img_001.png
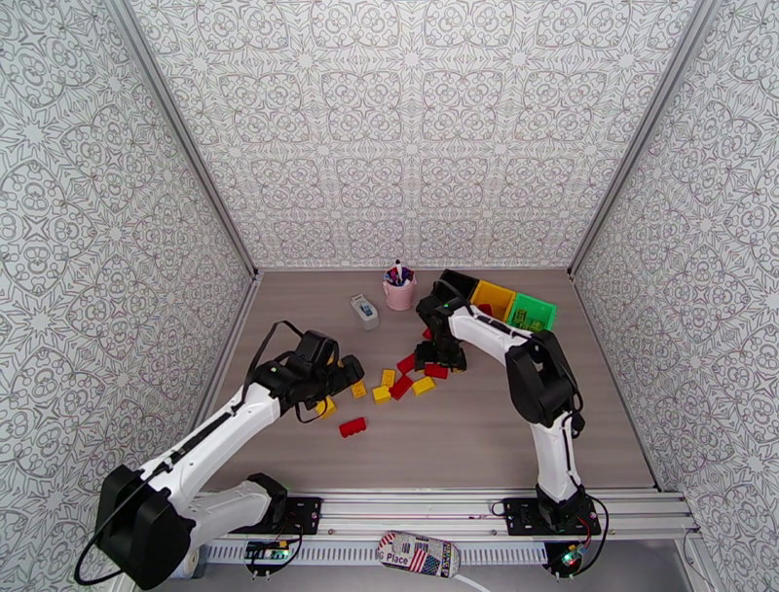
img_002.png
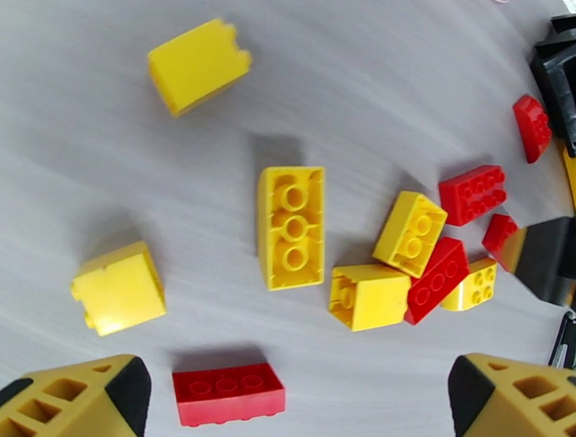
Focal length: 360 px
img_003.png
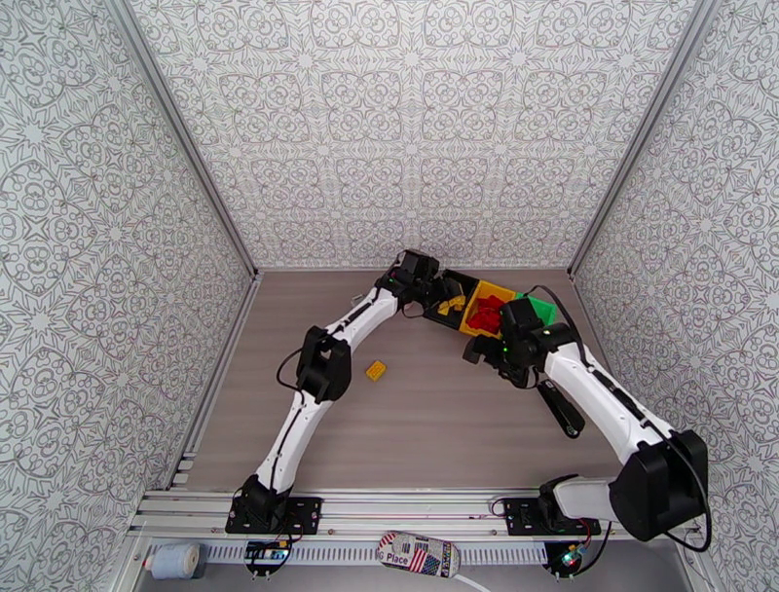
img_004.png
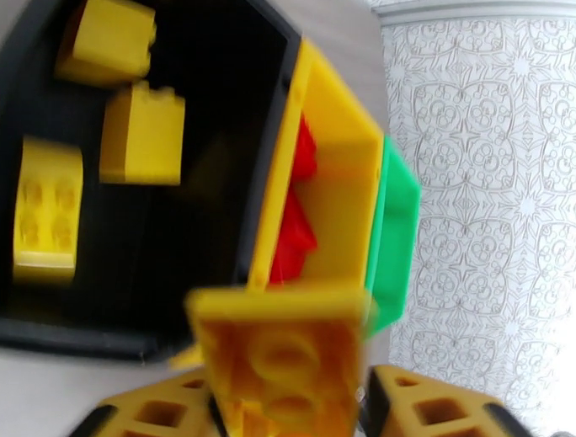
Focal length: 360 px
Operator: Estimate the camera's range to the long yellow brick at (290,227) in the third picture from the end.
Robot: around 190 millimeters
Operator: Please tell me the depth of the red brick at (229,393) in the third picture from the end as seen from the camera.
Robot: around 179 millimeters
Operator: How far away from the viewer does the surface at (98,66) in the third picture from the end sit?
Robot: around 154 millimeters
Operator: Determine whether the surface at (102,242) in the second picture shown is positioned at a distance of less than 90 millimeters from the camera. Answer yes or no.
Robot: no
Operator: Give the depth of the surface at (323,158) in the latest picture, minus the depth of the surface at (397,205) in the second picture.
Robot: 41 millimeters
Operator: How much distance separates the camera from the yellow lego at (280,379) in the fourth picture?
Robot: around 62 millimeters
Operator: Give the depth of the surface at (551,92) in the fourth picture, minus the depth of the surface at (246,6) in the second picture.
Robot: 200 millimeters
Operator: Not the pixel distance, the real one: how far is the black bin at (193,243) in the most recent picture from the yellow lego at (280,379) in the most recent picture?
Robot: around 101 millimeters
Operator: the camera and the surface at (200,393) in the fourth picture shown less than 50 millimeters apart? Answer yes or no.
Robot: no
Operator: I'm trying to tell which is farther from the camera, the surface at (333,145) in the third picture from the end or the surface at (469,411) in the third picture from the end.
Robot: the surface at (333,145) in the third picture from the end
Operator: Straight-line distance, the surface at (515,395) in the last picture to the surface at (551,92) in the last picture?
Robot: around 538 millimeters
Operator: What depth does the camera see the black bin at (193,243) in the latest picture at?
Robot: around 153 millimeters
